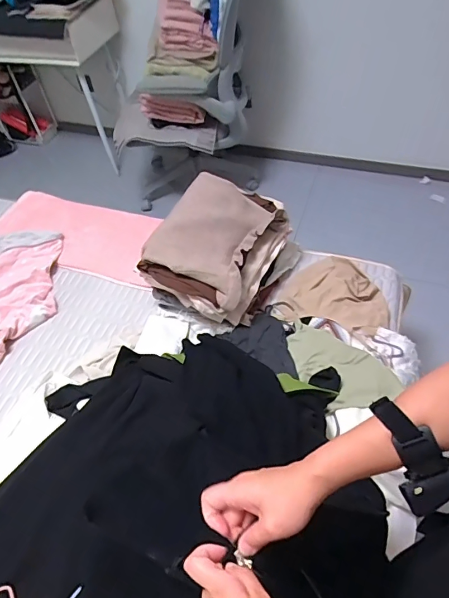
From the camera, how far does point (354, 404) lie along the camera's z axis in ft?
2.750

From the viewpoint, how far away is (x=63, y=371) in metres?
1.039

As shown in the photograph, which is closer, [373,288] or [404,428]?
[404,428]

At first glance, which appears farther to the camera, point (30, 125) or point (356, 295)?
point (30, 125)

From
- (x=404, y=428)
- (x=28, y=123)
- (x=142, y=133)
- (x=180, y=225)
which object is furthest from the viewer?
(x=28, y=123)

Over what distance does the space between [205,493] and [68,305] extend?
0.886 m

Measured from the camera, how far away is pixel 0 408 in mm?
1007

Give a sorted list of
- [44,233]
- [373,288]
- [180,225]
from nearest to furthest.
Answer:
[180,225] < [373,288] < [44,233]

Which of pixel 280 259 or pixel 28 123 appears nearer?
pixel 280 259

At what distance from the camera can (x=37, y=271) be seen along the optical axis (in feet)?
3.963

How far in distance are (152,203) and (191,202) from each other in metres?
1.089

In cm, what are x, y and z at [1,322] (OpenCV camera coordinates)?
(-58.9, 6.3, 110.8)

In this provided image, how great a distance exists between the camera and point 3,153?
2363 mm

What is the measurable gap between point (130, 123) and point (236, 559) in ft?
5.160

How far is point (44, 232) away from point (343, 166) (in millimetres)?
1542

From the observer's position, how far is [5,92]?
6.881 feet

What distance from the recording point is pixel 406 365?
98.8 cm

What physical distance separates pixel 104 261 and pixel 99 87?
4.298 feet

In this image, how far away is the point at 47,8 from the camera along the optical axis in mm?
1589

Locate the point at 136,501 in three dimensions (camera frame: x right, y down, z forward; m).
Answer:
(-0.142, 0.327, 0.678)

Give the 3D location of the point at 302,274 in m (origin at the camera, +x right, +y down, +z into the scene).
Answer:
(0.219, -0.069, 1.172)

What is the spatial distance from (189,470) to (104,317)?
1.897 ft

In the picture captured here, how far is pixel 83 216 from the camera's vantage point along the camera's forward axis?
1.339m
